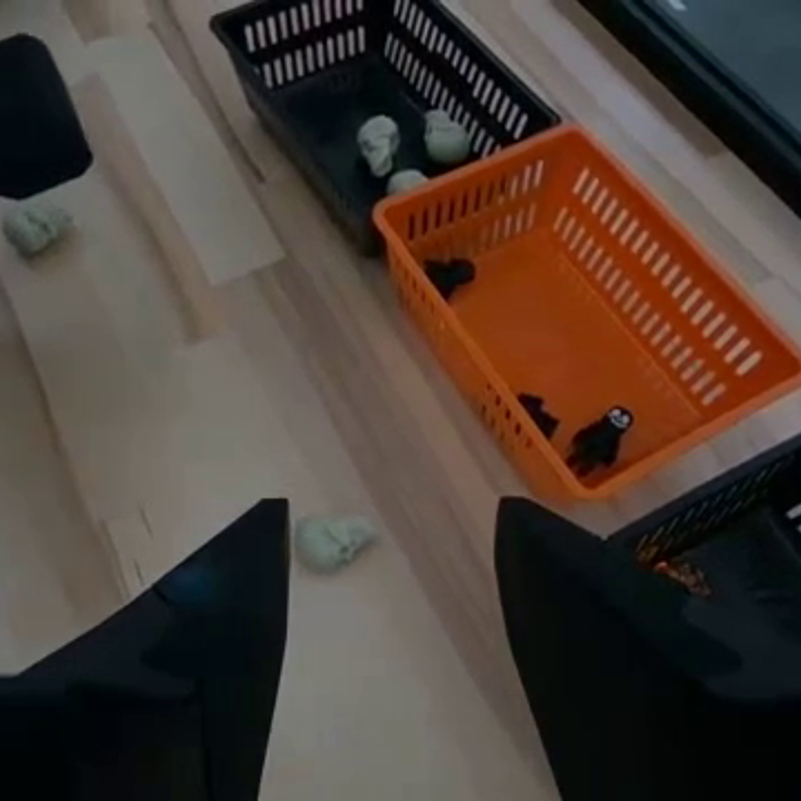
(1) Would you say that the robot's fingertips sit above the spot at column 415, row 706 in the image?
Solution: yes
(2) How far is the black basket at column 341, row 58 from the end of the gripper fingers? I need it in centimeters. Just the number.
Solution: 38.6
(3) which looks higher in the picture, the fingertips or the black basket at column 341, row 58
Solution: the black basket at column 341, row 58
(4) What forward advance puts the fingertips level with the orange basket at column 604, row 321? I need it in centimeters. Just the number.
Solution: 24.8
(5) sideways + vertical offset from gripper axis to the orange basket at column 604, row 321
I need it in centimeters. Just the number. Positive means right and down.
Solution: (12.7, 2.9)
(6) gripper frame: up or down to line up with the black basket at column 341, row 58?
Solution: up
